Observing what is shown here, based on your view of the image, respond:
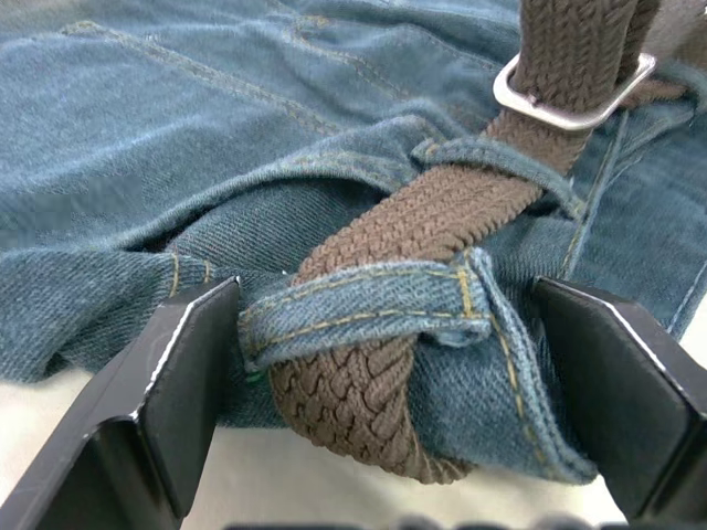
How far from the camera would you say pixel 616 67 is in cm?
12.5

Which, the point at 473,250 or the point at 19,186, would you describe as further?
the point at 19,186

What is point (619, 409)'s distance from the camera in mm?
70

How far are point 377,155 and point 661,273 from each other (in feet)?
0.283

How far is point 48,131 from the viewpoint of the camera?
5.76 inches

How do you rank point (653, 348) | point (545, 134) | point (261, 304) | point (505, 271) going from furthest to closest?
point (545, 134) → point (505, 271) → point (261, 304) → point (653, 348)

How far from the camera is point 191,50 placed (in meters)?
0.191

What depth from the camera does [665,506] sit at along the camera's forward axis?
0.207ft

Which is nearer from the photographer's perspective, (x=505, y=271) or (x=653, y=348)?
(x=653, y=348)

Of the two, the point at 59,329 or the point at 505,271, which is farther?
the point at 505,271

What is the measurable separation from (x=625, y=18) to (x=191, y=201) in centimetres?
12.4

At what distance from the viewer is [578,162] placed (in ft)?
0.469

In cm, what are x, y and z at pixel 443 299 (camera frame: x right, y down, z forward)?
(1.8, 0.6, 8.3)

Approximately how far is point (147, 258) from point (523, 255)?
89mm

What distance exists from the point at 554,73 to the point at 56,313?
14.5 cm

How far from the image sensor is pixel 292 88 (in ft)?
0.567

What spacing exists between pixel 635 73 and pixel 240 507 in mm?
166

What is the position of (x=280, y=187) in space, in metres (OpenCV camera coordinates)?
(-0.019, -0.022, 0.116)

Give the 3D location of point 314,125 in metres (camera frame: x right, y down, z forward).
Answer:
(-0.013, -0.052, 0.158)

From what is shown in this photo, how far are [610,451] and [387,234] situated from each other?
0.059m

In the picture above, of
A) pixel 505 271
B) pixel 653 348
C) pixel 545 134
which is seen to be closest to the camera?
pixel 653 348

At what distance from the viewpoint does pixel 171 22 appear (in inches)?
8.36

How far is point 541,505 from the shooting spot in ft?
0.301
